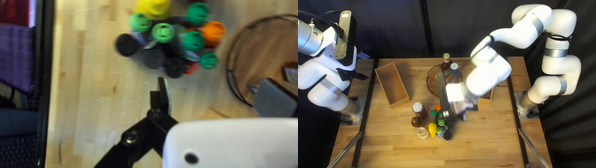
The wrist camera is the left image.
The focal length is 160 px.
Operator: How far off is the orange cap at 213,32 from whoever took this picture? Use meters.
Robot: 0.268 meters.
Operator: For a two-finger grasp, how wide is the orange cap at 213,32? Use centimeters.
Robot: 3.6 centimeters.
